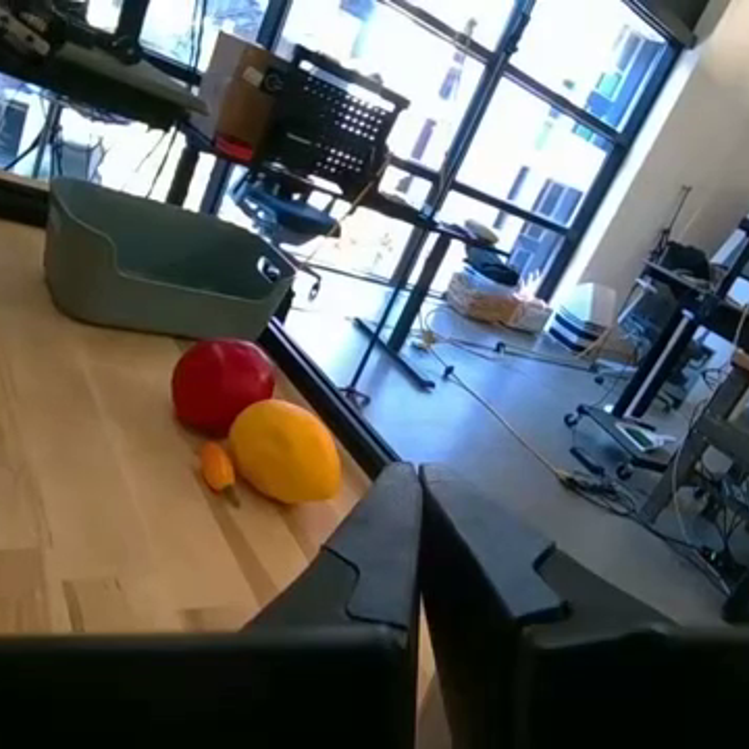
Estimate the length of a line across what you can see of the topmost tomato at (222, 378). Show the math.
Physical span ≈ 7.1 cm
Edge pixels: (177, 416), (259, 349)
Apparent span = √((259 − 177)² + (416 − 349)²) = 106 px
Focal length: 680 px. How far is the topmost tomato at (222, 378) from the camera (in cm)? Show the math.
Depth = focal length × physical span ÷ apparent span = 680 × 7.1 ÷ 106 = 45.5 cm
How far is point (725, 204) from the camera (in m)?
5.391
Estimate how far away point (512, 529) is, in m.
0.079
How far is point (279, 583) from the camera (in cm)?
35.5
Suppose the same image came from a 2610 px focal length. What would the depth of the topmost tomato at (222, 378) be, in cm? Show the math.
Depth = focal length × physical span ÷ apparent span = 2610 × 7.1 ÷ 106 = 174.8 cm
